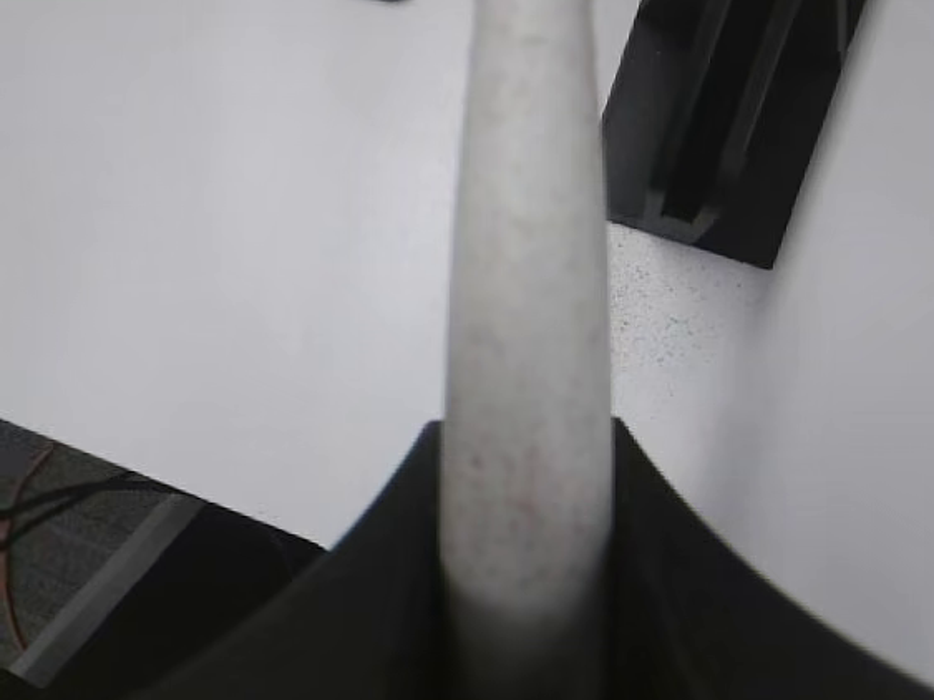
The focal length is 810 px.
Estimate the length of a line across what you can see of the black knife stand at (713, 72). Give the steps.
Physical size ≈ 7.8 cm
Edge pixels: (627, 42), (826, 111)
Size in the image = √((826 − 627)² + (111 − 42)²) = 211 px
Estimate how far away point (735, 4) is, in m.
0.184
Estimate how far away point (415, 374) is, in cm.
32.8
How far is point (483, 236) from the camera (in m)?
0.088
